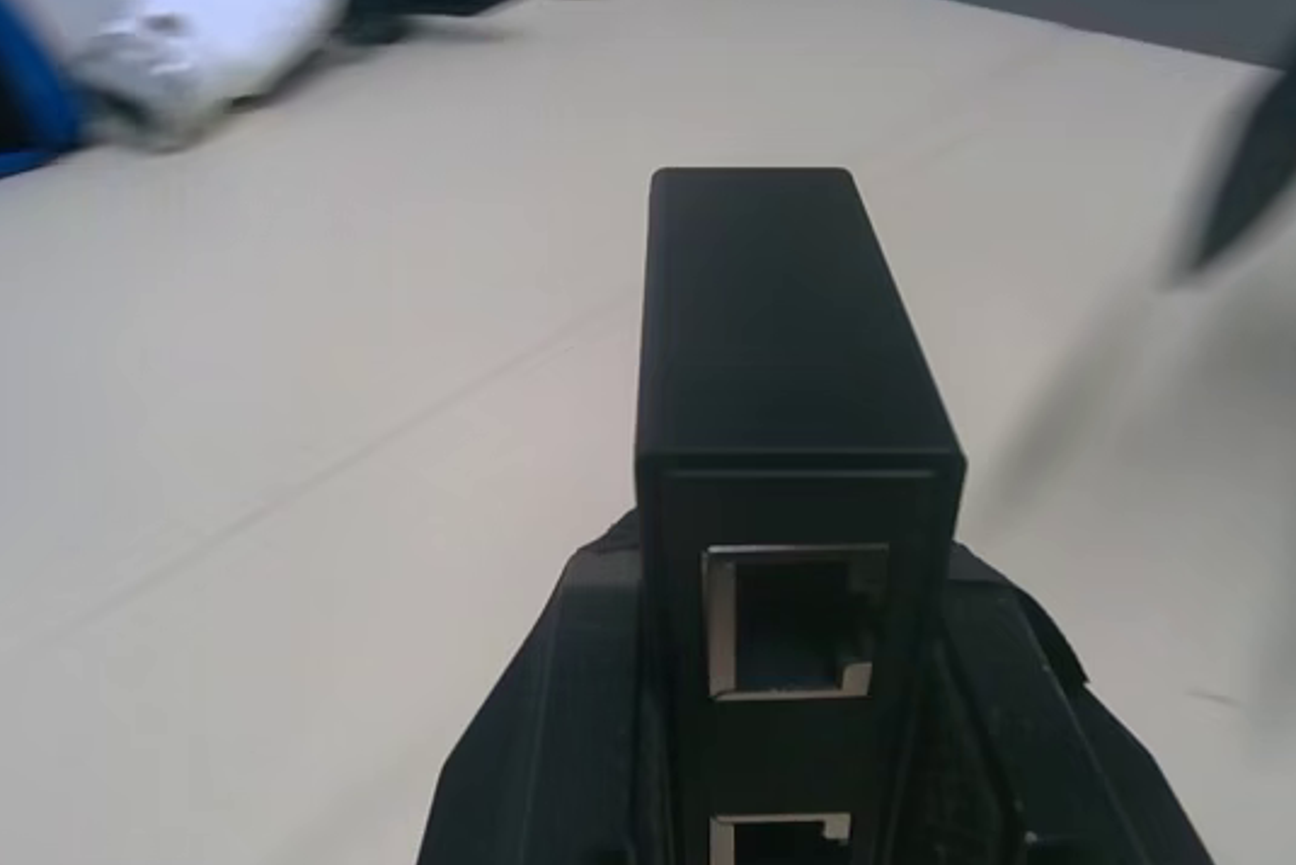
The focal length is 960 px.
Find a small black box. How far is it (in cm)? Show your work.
Location: (800, 461)
Edges: (643, 556), (945, 556)
Span in the image = 945 - 643 = 302 px
True span ≈ 2.0 cm
Depth = focal length * true span / span in the image = 960 * 2.0 / 302 = 6.4 cm
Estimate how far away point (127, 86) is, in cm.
42.7
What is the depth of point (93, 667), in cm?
21.9
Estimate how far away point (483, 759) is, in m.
0.063
